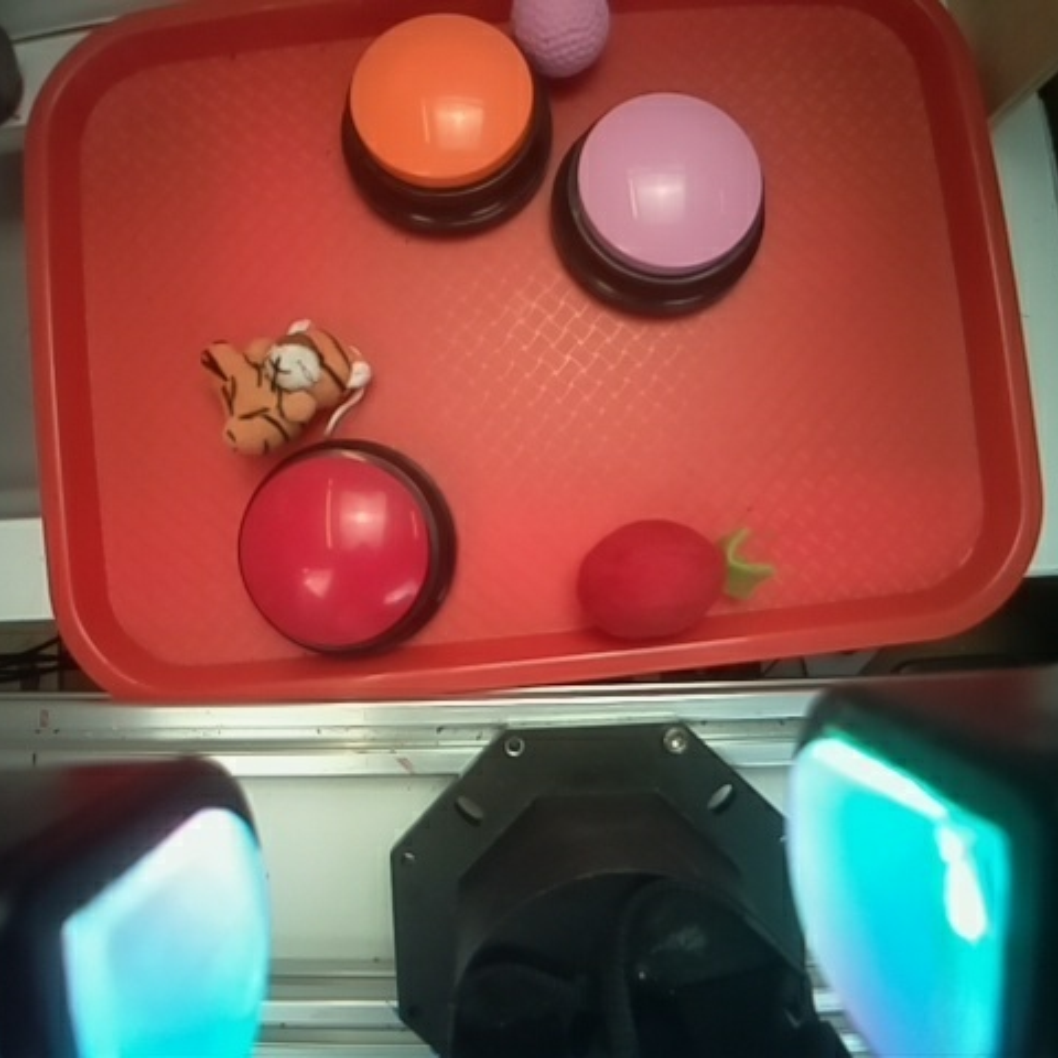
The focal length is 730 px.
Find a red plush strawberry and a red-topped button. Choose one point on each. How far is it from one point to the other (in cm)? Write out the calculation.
Red plush strawberry: at (655, 578), depth ~ 26.0 cm
Red-topped button: at (344, 545), depth ~ 25.7 cm
Gap across the image ~ 11.1 cm
Depth gap = 26.0 - 25.7 = 0.3 cm
Straight-line distance = sqrt(gap across the image**2 + depth gap**2) = sqrt(11.1**2 + 0.3**2) = 11.1 cm
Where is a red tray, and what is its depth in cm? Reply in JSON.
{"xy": [858, 397], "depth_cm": 29.7}
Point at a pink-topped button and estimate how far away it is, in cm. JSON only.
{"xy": [664, 195], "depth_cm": 26.4}
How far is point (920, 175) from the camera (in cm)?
30.3
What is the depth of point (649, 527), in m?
0.27
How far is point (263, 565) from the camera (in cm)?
25.9
